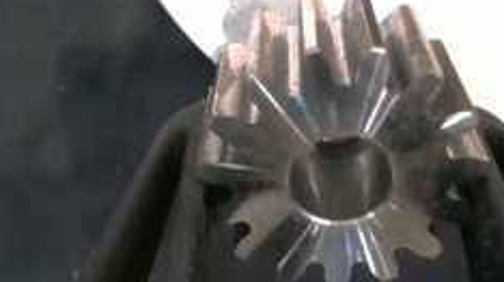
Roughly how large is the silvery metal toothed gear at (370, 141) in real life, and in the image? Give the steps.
Actual size: about 3.9 cm
Edges: (207, 108), (481, 165)
Apparent size = sqrt((481 - 207)^2 + (165 - 108)^2) = 280 px
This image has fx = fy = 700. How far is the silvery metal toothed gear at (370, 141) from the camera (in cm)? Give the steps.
Distance from the camera = focal length * actual size / apparent size = 700 * 3.9 / 280 = 9.8 cm
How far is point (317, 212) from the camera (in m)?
0.105
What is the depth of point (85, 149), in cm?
16.3
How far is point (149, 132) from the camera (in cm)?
16.0
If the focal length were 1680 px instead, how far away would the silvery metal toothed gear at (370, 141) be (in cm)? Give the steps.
Distance from the camera = focal length * actual size / apparent size = 1680 * 3.9 / 280 = 23.4 cm
